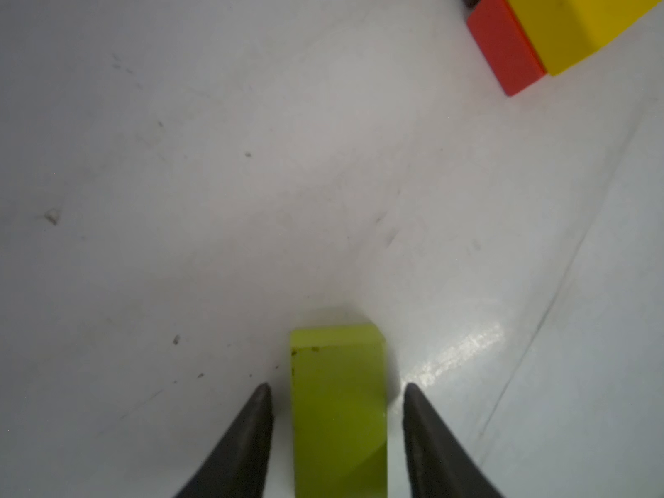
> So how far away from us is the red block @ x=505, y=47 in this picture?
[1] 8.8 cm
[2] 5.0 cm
[1] 8.8 cm
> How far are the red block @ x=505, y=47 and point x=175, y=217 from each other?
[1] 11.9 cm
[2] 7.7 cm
[1] 11.9 cm
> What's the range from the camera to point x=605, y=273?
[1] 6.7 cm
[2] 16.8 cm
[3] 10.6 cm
[3] 10.6 cm
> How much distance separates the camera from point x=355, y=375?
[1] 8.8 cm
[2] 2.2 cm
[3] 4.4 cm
[1] 8.8 cm
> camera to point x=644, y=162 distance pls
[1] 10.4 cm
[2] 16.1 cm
[1] 10.4 cm
